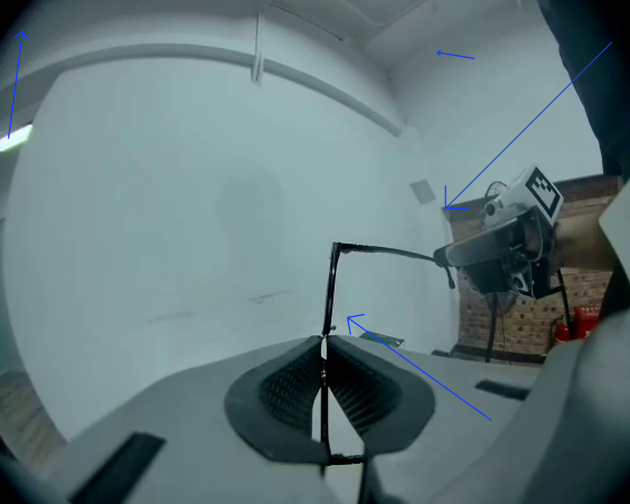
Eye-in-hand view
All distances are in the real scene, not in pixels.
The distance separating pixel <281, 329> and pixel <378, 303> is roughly 550mm.
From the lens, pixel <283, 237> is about 598mm away.
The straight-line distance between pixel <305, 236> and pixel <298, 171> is 274mm.
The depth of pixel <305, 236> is 646mm.
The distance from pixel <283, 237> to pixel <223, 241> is 205mm.
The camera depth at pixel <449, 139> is 1030mm.
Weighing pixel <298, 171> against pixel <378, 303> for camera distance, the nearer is pixel <298, 171>.
